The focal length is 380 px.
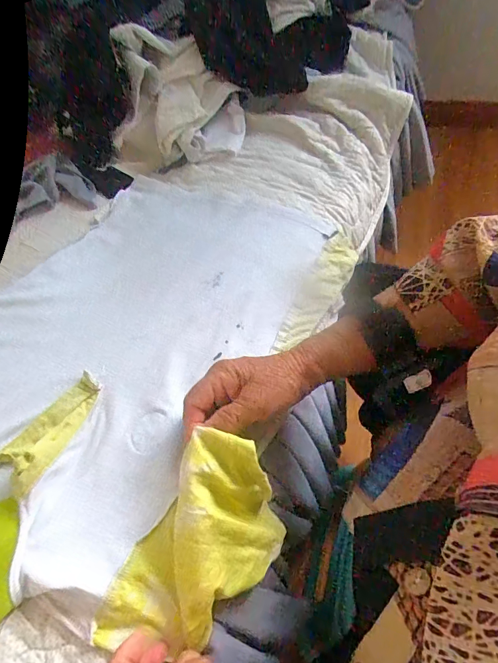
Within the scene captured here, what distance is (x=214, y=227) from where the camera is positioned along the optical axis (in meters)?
0.54

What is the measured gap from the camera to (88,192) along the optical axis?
60.3cm

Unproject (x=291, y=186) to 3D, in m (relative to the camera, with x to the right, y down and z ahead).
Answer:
(0.063, -0.218, 0.572)

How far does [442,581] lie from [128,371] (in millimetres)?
327

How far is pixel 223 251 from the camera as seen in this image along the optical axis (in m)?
0.51

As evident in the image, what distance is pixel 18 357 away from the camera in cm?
42.6

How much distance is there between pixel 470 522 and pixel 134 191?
615mm

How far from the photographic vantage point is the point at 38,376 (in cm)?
41.5

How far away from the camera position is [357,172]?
58.2cm

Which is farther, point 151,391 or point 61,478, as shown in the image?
point 151,391

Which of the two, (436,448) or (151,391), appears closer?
(436,448)

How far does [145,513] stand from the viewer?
31.9 cm

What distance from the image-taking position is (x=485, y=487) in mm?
171

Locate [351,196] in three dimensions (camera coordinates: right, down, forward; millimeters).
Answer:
(149, -198, 557)

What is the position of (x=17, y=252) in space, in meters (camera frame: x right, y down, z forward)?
(-0.322, -0.110, 0.531)

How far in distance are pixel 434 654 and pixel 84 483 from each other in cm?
28.8

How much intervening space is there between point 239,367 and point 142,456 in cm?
12.8

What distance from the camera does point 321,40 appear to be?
835 millimetres

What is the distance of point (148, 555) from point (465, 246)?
346mm

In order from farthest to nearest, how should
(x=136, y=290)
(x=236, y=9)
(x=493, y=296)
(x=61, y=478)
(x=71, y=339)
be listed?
(x=236, y=9) → (x=136, y=290) → (x=71, y=339) → (x=61, y=478) → (x=493, y=296)

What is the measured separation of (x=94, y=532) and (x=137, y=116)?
2.059ft

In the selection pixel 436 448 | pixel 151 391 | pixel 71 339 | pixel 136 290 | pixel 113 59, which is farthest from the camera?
pixel 113 59

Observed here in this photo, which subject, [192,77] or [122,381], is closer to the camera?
[122,381]
